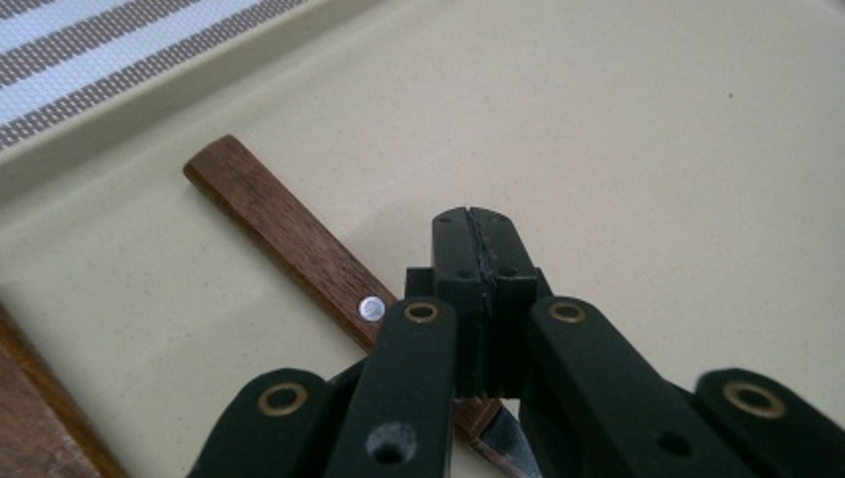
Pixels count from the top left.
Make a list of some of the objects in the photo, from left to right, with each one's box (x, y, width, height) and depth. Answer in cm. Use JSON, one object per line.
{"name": "beige tray", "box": [0, 0, 845, 478], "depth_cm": 15.8}
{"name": "striped woven placemat", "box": [0, 0, 307, 149], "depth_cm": 12.6}
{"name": "brown wooden board", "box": [183, 135, 319, 313], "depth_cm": 11.4}

